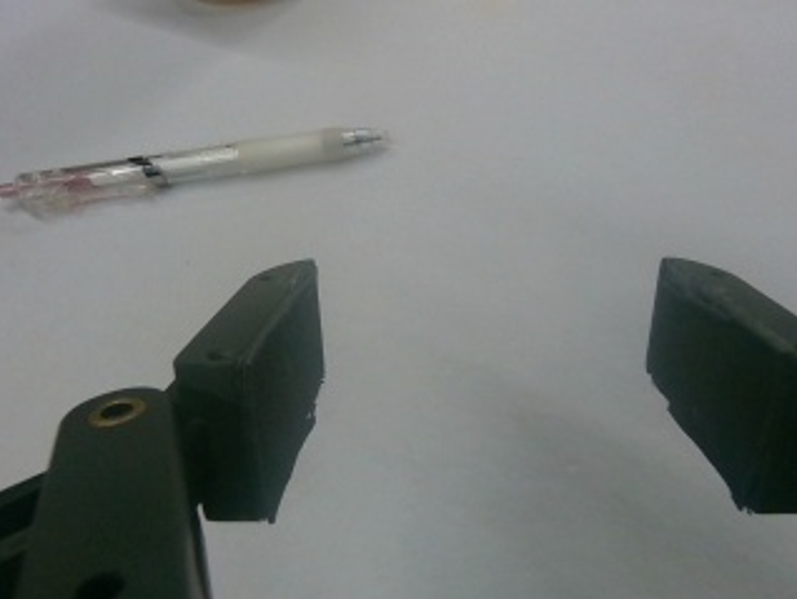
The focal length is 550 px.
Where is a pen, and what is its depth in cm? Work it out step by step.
Pixel: (51, 191)
Endpoints: (4, 198), (384, 141)
Size in the image = sqrt((384 - 4)^2 + (198 - 141)^2) = 384 px
Physical size ≈ 14.7 cm
Depth = focal length * physical size / size in the image = 550 * 14.7 / 384 = 21.1 cm
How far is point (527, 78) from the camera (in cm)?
21.8
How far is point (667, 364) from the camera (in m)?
0.095
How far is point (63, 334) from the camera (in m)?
0.176
